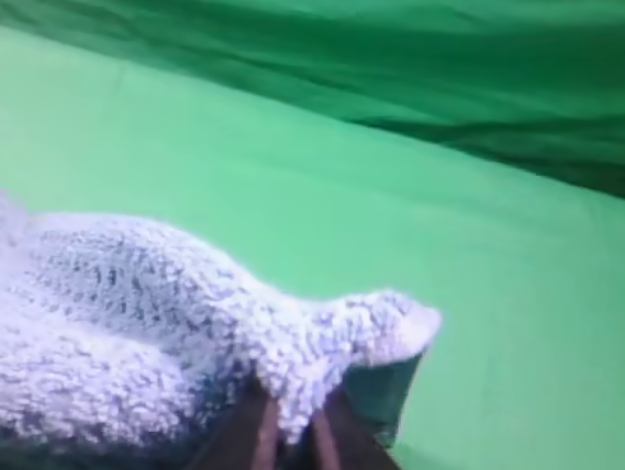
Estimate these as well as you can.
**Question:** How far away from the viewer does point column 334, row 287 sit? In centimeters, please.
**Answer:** About 51.2 centimeters

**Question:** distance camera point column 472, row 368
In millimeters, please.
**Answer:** About 492 millimeters

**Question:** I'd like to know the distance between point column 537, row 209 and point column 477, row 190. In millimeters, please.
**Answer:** About 43 millimeters

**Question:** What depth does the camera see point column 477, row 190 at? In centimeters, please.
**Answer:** About 55.6 centimeters

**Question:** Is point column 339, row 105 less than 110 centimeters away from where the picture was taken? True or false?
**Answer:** True

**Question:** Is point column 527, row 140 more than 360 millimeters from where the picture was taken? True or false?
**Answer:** True

